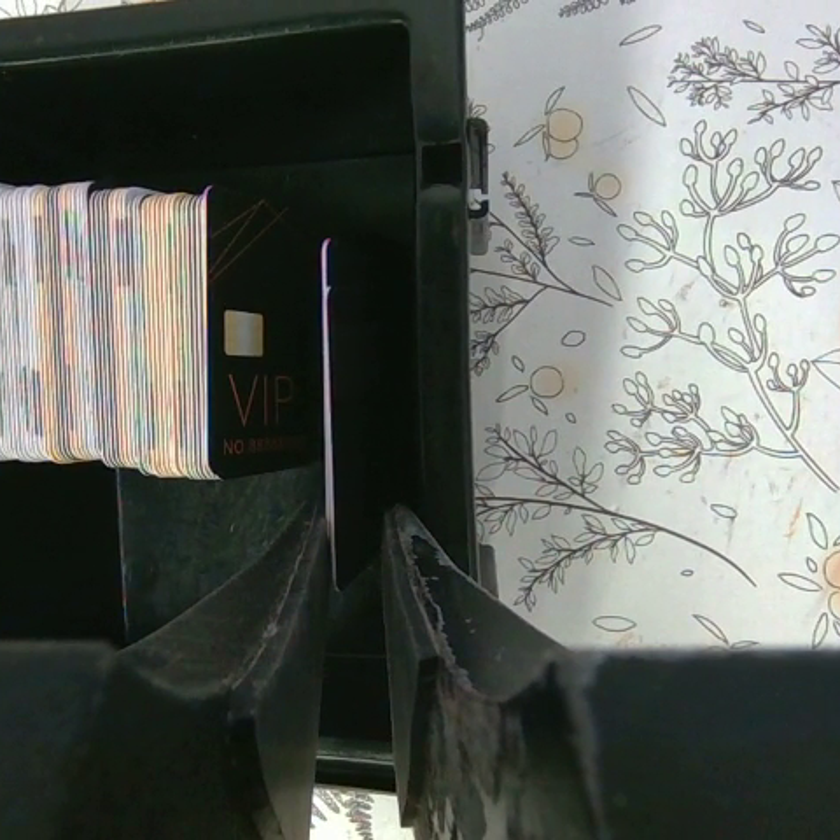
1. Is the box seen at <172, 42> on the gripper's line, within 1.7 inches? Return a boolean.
False
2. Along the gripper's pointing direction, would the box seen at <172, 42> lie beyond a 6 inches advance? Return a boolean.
False
